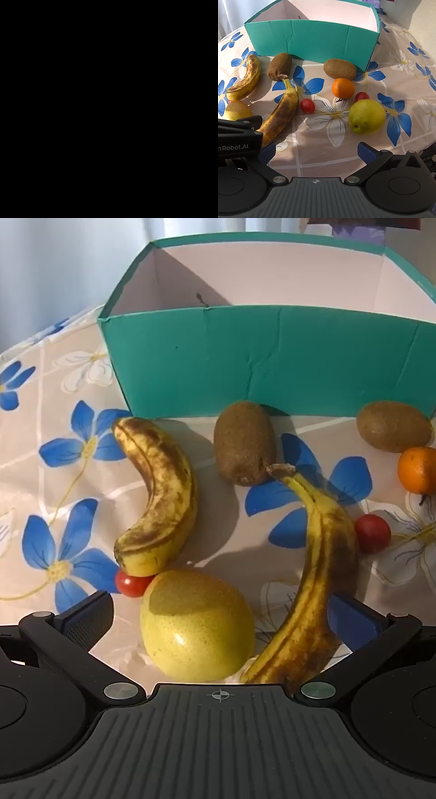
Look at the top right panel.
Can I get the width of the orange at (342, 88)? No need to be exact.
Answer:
4 cm
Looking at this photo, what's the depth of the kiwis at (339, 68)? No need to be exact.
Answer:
22 cm
